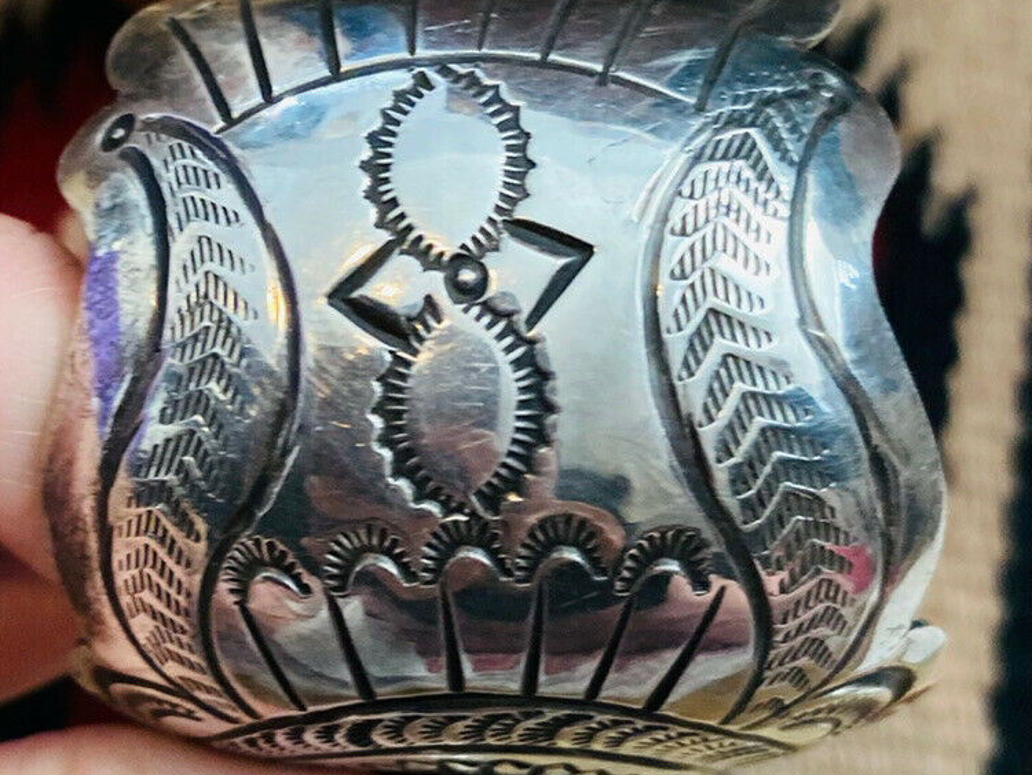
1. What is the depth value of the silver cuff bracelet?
15.7 cm
